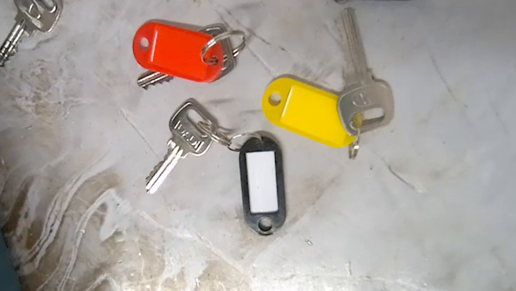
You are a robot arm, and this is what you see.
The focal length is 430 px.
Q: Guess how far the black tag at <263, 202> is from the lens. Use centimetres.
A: approx. 22.3 centimetres
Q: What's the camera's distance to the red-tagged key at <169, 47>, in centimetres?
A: approx. 21.7 centimetres
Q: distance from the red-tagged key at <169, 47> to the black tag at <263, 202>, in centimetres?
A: approx. 8.7 centimetres
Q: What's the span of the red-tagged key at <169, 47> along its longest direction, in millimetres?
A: approx. 50 millimetres
